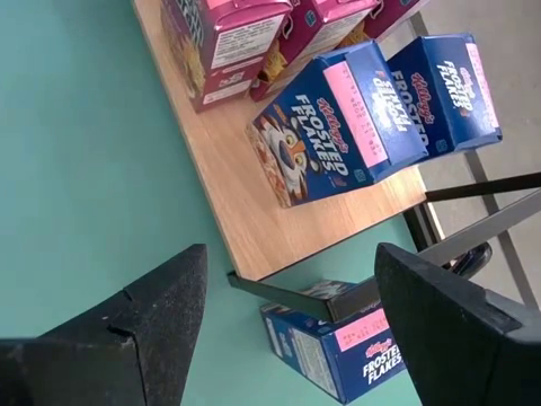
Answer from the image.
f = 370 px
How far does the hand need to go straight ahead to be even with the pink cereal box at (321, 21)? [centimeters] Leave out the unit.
12.4

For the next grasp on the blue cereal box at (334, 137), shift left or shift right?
right

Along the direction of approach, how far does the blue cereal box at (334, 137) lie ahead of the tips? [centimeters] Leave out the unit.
10.8

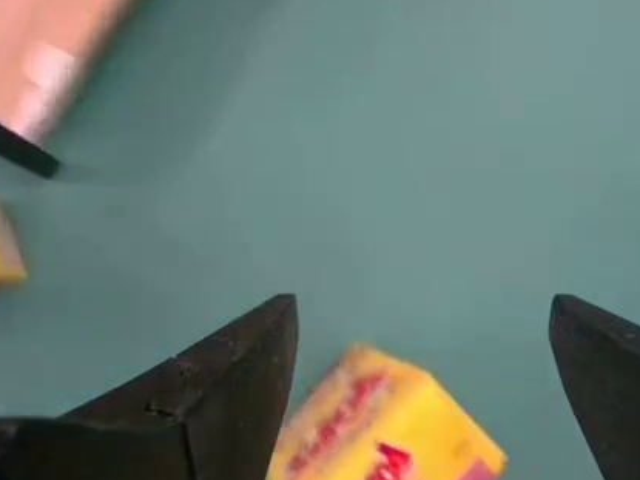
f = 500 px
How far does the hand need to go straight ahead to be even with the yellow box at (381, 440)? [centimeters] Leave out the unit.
4.2

